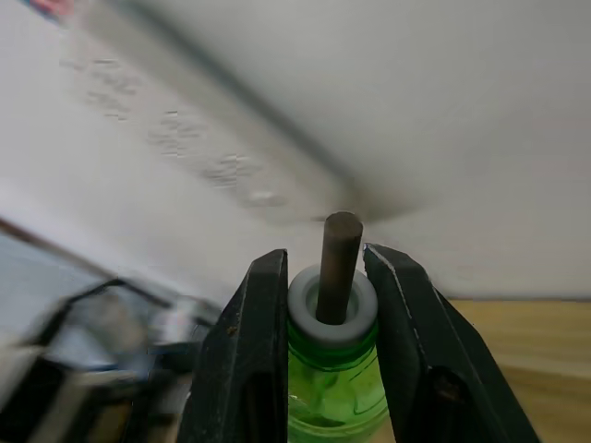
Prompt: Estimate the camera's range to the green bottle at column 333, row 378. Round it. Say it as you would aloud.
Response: nine centimetres

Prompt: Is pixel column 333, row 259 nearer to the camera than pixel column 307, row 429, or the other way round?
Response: pixel column 333, row 259

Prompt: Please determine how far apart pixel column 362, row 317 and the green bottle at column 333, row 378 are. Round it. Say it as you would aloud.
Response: two centimetres

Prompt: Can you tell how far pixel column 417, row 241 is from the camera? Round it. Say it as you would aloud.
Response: thirty centimetres

